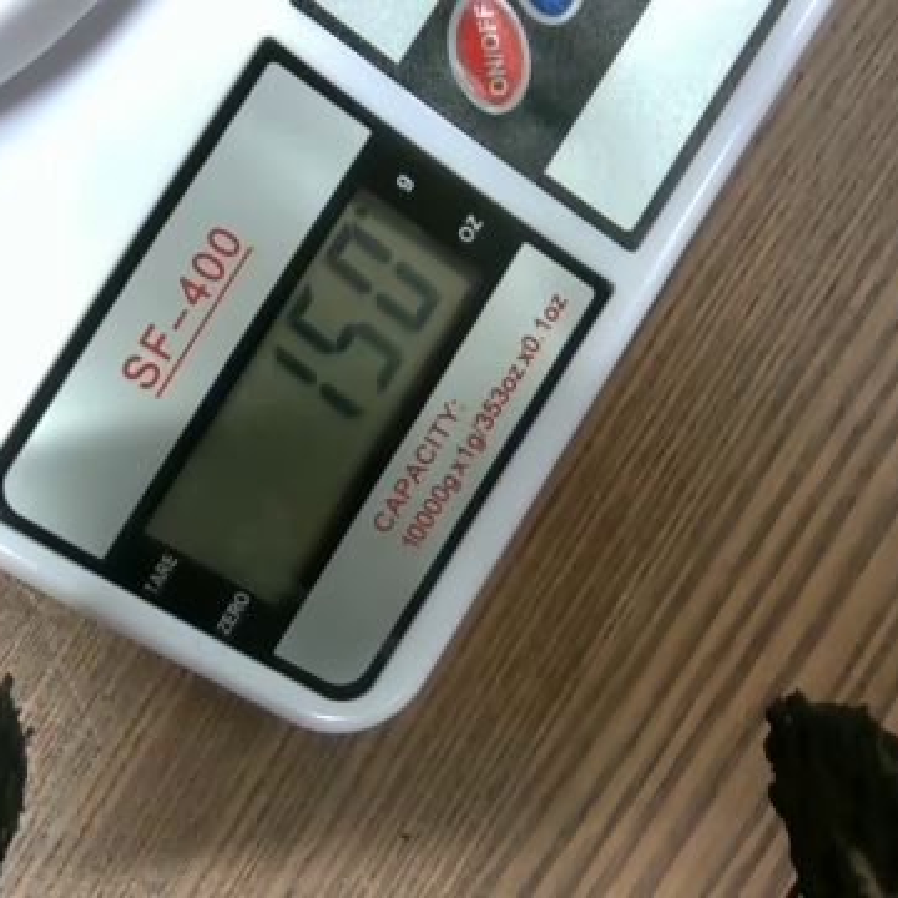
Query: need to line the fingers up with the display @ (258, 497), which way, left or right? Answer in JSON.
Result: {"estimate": "left"}
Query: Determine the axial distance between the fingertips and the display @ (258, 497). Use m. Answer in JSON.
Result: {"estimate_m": 0.020}
